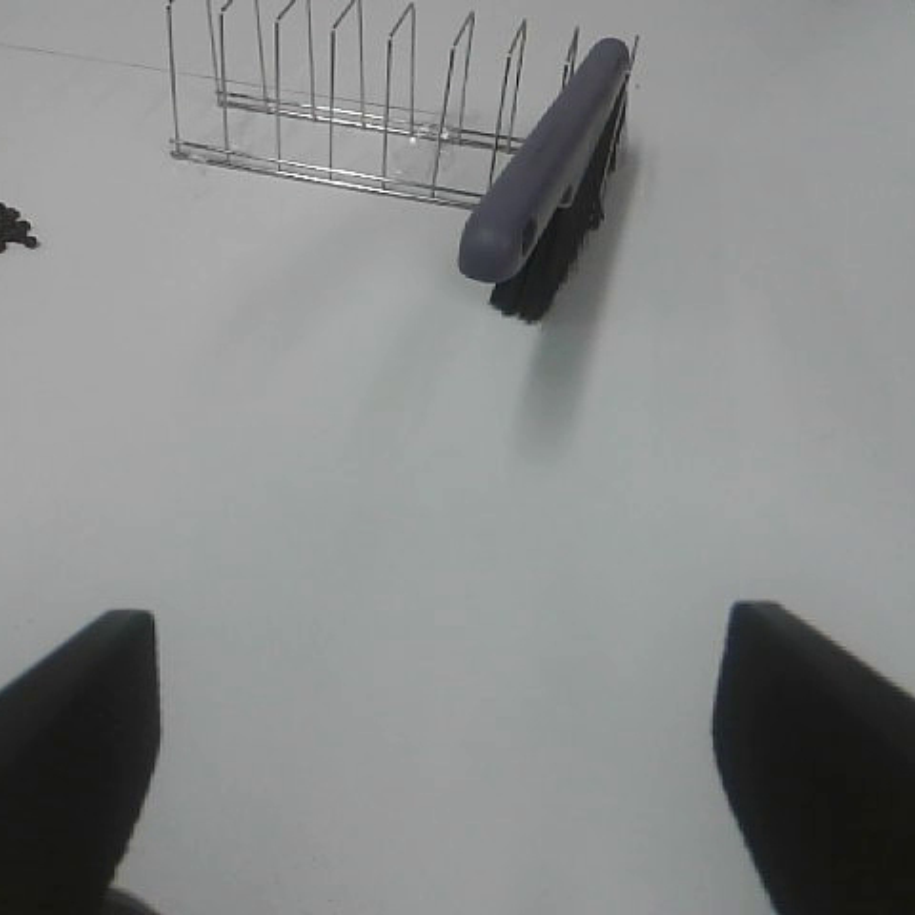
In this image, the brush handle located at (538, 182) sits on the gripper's right.
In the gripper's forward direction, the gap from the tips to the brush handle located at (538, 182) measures 13.4 in.
